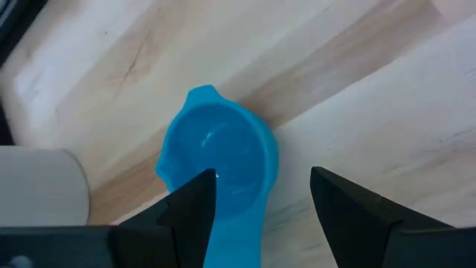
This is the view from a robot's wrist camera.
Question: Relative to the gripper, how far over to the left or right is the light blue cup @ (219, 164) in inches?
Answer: left: 0.9

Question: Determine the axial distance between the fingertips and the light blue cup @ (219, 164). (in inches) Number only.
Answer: 1.8

